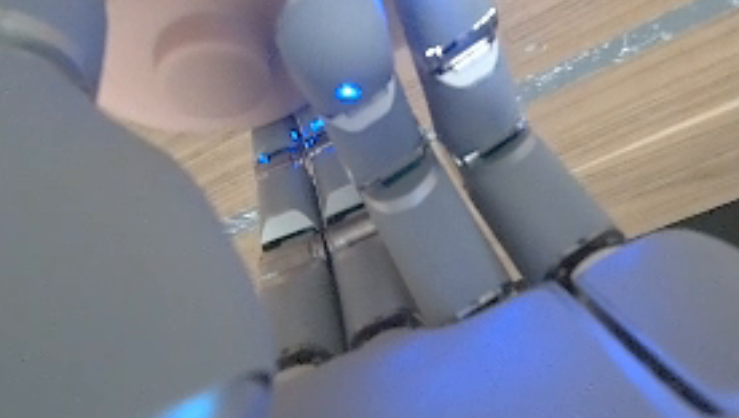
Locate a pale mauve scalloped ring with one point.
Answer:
(194, 36)

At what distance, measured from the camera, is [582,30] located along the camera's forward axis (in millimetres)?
217

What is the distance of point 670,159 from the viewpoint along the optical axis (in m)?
0.34

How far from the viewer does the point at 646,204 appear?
39.6 centimetres

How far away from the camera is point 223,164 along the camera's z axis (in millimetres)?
237

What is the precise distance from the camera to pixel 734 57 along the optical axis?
10.23 inches

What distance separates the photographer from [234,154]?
0.23 meters

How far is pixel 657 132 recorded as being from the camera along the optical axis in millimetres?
306

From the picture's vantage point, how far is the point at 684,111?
292 millimetres
